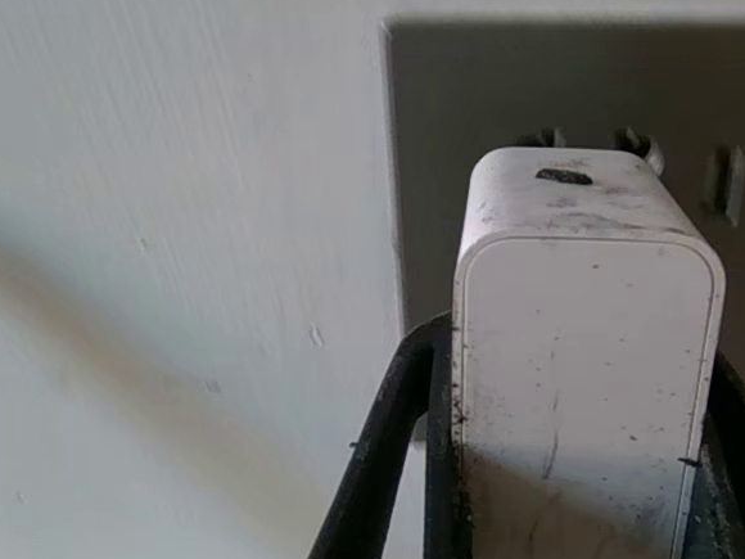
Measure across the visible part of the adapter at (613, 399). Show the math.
Actual size ≈ 2.9 cm
Edges: (452, 392), (705, 404)
Apparent size = √((705 − 452)² + (404 − 392)²) = 253 px
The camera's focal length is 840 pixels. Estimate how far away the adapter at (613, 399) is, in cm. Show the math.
Distance = focal length × actual size / apparent size = 840 × 2.9 / 253 = 9.6 cm
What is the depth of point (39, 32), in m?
0.15
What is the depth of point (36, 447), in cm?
19.8
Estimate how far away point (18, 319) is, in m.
0.18
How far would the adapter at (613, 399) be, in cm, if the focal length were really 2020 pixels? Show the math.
Distance = focal length × actual size / apparent size = 2020 × 2.9 / 253 = 23.2 cm
